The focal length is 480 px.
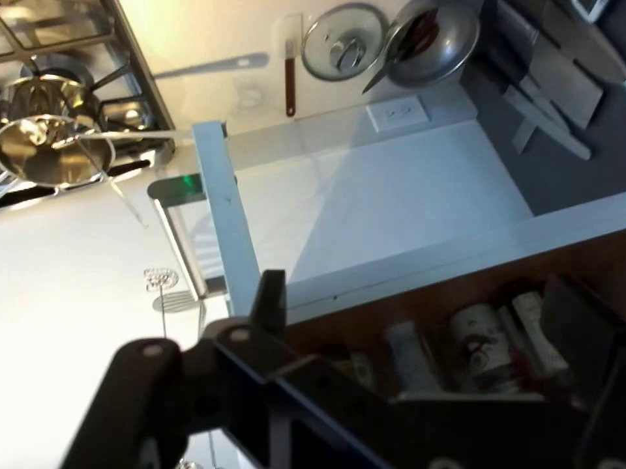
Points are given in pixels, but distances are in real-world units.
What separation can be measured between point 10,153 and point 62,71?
0.545 feet

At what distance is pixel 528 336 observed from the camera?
0.641m

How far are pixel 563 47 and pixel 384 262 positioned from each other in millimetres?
484

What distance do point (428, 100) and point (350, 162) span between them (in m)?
0.251

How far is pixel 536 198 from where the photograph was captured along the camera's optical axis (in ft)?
3.102

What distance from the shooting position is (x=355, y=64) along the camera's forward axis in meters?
0.963

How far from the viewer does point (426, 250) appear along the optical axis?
58.1 centimetres

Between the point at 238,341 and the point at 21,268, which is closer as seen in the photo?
the point at 238,341

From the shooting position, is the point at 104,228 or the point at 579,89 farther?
the point at 104,228

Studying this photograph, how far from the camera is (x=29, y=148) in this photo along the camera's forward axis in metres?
0.843

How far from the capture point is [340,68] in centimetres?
96.0

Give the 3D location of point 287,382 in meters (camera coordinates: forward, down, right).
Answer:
(0.091, 0.028, -0.005)

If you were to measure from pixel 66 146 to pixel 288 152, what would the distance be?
42.7 cm

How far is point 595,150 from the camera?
74.5cm

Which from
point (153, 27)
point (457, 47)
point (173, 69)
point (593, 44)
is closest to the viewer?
point (593, 44)

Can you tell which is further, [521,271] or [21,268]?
[21,268]

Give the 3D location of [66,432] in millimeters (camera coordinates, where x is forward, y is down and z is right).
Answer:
(833, 341, -425)

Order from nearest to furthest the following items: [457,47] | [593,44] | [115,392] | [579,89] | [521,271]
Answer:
[115,392], [521,271], [593,44], [579,89], [457,47]

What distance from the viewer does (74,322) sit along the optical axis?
3.013ft

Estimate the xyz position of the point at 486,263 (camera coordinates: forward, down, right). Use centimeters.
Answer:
(58.5, 3.6, 21.5)

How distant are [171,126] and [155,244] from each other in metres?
0.242

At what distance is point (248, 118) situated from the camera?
103.7cm

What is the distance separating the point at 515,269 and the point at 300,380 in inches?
23.15
